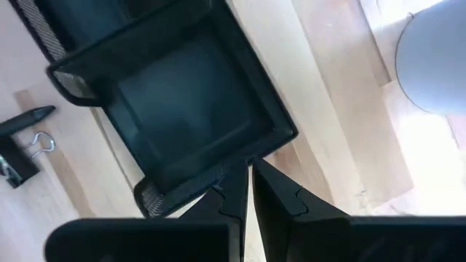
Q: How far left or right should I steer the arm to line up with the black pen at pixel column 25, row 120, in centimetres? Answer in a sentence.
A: The lateral move that lines the hand up with the black pen at pixel column 25, row 120 is 15.5 centimetres left.
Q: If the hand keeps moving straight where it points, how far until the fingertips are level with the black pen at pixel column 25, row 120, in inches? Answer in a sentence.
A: Along the tool axis, the black pen at pixel column 25, row 120 sits beyond the tool tip by 2.3 inches.
